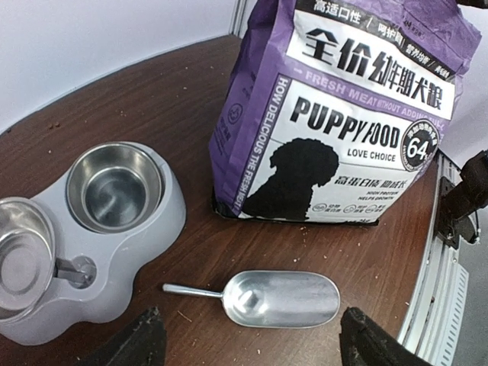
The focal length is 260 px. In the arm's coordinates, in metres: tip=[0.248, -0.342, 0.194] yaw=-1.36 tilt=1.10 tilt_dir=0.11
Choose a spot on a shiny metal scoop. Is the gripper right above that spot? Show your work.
Shiny metal scoop: at (260, 299)
Spot straight below the gripper: (216, 347)
Offset right in the picture ≈ 0.038 m
Offset up in the picture ≈ 0.048 m
Picture right, in the arm's axes = (cos(yaw), sin(yaw)) = (cos(-1.36), sin(-1.36)) = (0.209, -0.978)
Picture up, in the arm's axes = (-sin(yaw), cos(yaw)) = (0.978, 0.209)
Move = offset right · picture right + offset up · picture up = 0.038 · (0.209, -0.978) + 0.048 · (0.978, 0.209) = (0.055, -0.027) m
New position = tip + move = (0.248, -0.342) + (0.055, -0.027) = (0.303, -0.369) m
Distance to move = √(0.055² + (-0.027)²) = 0.061 m
Lined up (within 0.02 m)? 0.061 ≥ 0.02, so no
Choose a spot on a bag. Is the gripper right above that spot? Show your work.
Bag: at (345, 89)
Spot straight below the gripper: (216, 347)
Offset right in the picture ≈ 0.068 m
Offset up in the picture ≈ 0.161 m
Picture right, in the arm's axes = (cos(yaw), sin(yaw)) = (cos(-1.36), sin(-1.36)) = (0.209, -0.978)
Picture up, in the arm's axes = (-sin(yaw), cos(yaw)) = (0.978, 0.209)
Move = offset right · picture right + offset up · picture up = 0.068 · (0.209, -0.978) + 0.161 · (0.978, 0.209) = (0.172, -0.033) m
New position = tip + move = (0.248, -0.342) + (0.172, -0.033) = (0.420, -0.375) m
Distance to move = √(0.172² + (-0.033)²) = 0.175 m
Lined up (within 0.02 m)? 0.175 ≥ 0.02, so no
